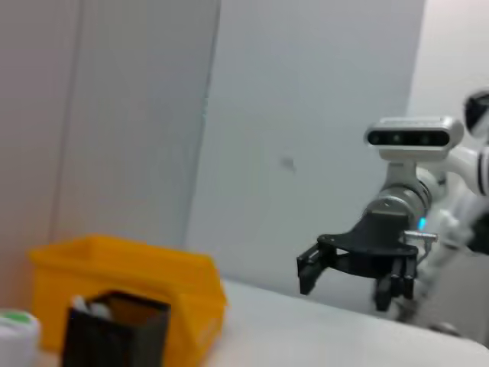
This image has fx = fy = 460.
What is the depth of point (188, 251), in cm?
101.9
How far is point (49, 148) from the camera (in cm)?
57.8
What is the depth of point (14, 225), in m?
0.548
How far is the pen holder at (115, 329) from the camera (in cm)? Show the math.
Actual size ~ 9.2 cm
Edges: (66, 328), (167, 328)
Apparent size = 167 - 66 = 101 px
Depth = focal length * actual size / apparent size = 460 * 9.2 / 101 = 41.9 cm
